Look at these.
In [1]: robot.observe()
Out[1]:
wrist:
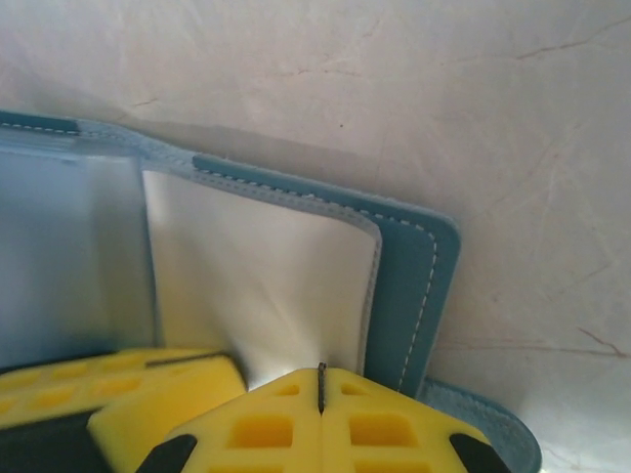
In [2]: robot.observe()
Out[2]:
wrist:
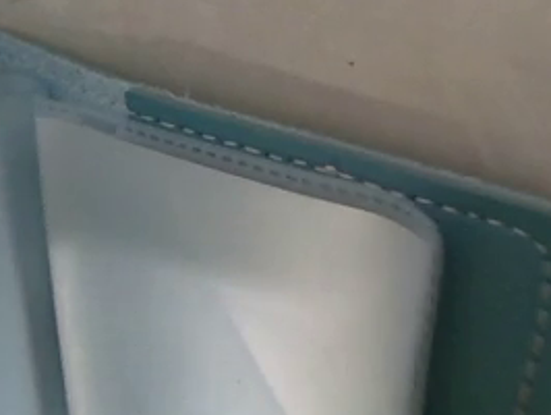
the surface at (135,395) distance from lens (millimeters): 119
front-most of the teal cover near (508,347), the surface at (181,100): teal cover near (508,347)
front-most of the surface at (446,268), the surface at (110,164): surface at (446,268)
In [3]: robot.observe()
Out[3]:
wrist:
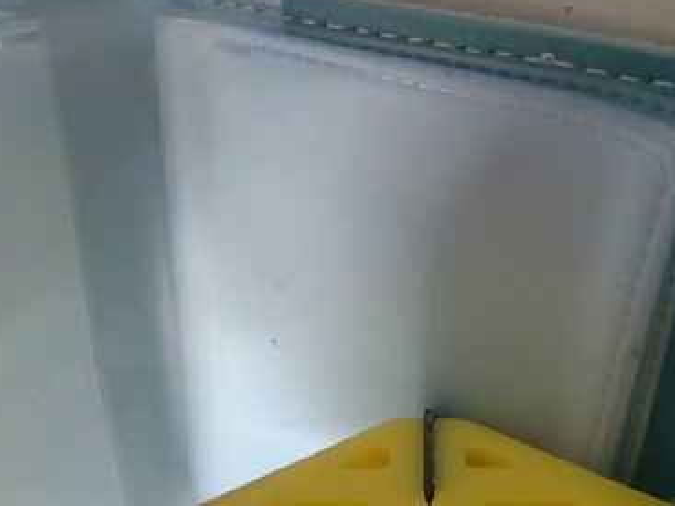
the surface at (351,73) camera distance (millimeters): 77
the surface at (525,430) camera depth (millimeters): 87
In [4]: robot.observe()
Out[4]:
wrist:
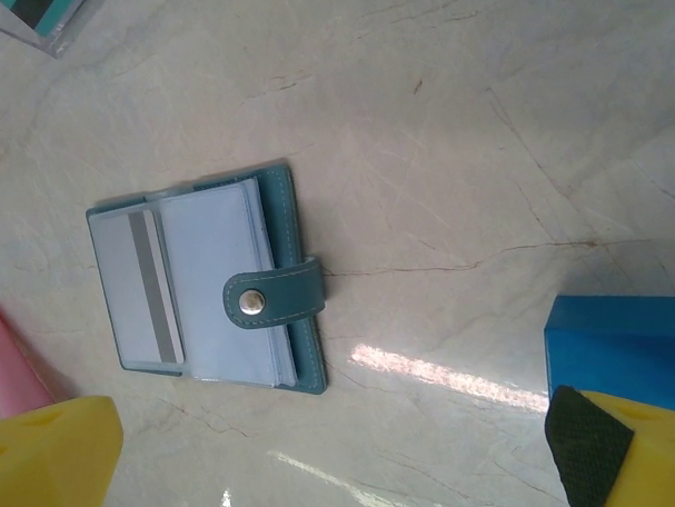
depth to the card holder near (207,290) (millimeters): 215
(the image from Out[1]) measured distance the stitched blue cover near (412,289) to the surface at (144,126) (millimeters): 75
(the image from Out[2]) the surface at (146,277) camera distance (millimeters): 110
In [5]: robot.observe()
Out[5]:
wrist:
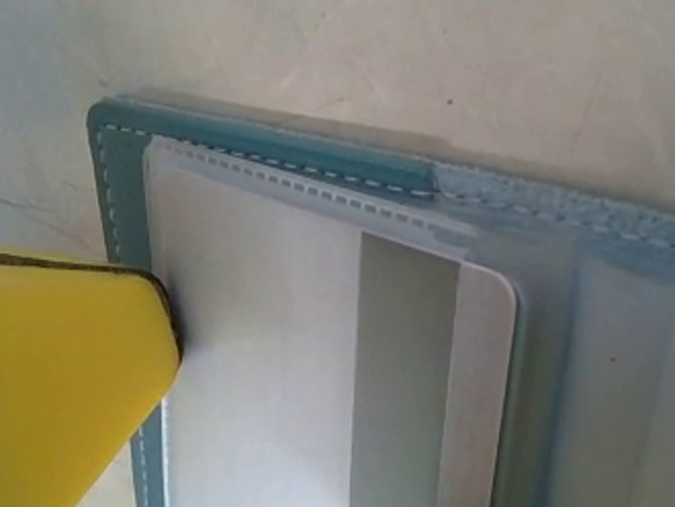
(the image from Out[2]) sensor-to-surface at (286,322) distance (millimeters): 98
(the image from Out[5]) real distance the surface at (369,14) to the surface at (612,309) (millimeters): 41
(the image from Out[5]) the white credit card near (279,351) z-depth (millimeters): 104
